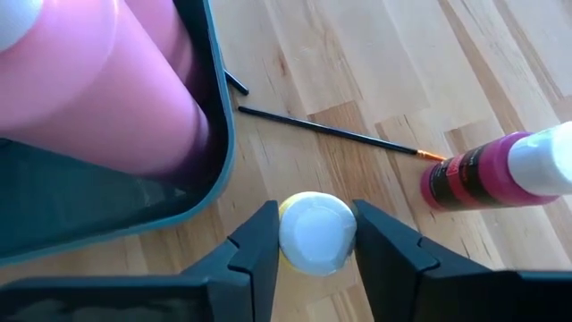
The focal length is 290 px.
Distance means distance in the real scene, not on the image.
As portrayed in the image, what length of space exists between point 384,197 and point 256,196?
88 mm

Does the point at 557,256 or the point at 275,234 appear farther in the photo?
the point at 557,256

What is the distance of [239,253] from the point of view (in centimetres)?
6.5

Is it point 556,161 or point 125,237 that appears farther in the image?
point 125,237

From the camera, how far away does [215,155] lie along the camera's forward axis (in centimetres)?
16.7

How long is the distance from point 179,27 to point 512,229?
0.793 feet

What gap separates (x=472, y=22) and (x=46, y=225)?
342 mm

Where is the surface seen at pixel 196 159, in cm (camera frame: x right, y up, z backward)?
(-4.8, 0.1, -14.6)

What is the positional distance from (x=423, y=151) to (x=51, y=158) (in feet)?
0.838

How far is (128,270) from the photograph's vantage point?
0.184m

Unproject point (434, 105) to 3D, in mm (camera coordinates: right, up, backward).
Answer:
(106, 41, -214)

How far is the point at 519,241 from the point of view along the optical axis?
195mm

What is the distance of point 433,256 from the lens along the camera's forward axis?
0.065 meters

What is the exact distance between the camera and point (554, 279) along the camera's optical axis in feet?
0.115

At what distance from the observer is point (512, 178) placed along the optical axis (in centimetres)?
12.3

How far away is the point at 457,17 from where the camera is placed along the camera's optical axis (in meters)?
0.229

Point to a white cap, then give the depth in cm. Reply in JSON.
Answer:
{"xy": [317, 232], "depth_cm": 9.4}

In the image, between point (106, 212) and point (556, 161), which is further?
point (106, 212)
